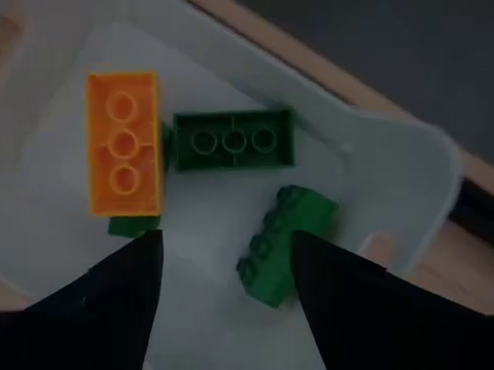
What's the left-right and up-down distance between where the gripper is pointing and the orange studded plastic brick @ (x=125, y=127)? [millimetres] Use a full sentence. You point straight at the orange studded plastic brick @ (x=125, y=127) after moving 43 millimeters to the left and 28 millimeters up.
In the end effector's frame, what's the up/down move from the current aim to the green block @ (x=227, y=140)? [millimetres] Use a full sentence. The TCP, moving up or down in the tool frame to center on the green block @ (x=227, y=140), needs to go 16 millimeters up.
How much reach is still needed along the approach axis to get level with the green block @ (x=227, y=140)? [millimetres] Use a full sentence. The approach-axis offset between the TCP and the green block @ (x=227, y=140) is 82 millimeters.
